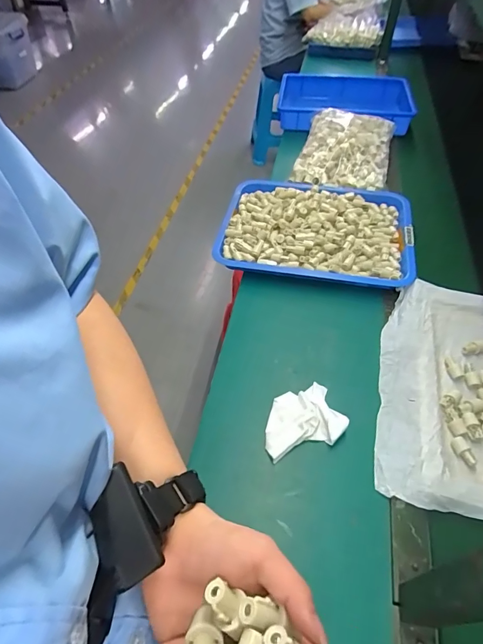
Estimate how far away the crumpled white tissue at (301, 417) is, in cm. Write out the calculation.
Edge pixels: (265, 449), (348, 418)
Physical size ~ 14.4 cm
Apparent size = sqrt((348 - 265)**2 + (449 - 418)**2) = 89 px
Focal length ~ 400 px
Distance = focal length * physical size / apparent size = 400 * 14.4 / 89 = 64.7 cm
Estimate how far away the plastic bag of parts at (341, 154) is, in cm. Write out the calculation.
Edge pixels: (293, 165), (386, 178)
Physical size ~ 26.3 cm
Apparent size = sqrt((386 - 293)**2 + (178 - 165)**2) = 94 px
Distance = focal length * physical size / apparent size = 400 * 26.3 / 94 = 111.9 cm
